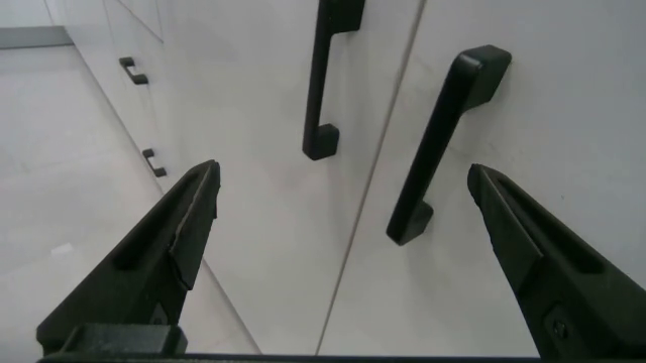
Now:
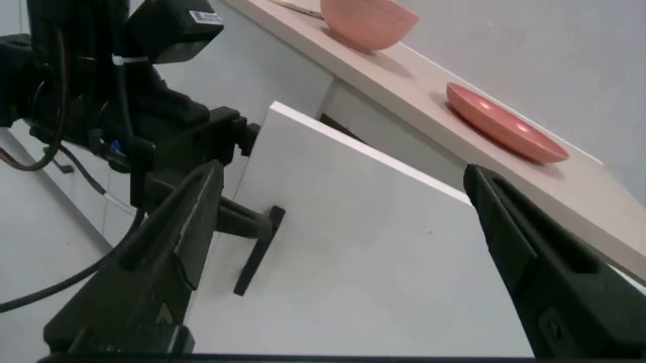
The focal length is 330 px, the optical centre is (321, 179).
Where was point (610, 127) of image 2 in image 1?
out of view
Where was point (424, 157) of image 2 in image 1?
out of view
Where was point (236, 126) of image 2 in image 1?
out of view
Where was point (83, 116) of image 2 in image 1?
out of view
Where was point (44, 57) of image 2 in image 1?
out of view
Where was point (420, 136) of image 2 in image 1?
out of view
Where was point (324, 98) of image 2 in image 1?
out of view
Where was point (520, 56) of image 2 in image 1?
out of view
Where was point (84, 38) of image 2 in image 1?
out of view
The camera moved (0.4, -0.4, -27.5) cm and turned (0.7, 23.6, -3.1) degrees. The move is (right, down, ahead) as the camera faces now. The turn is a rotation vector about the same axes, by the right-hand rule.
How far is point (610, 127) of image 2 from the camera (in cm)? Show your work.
Match in image 1: out of view, so can't triangulate
Depth ≈ 73.9 cm
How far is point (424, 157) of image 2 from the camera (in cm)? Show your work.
Match in image 1: out of view, so can't triangulate
Depth ≈ 36.3 cm
